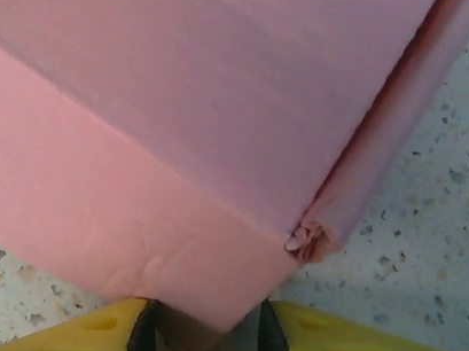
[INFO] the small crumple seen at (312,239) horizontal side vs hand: right
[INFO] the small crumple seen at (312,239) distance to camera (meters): 0.065
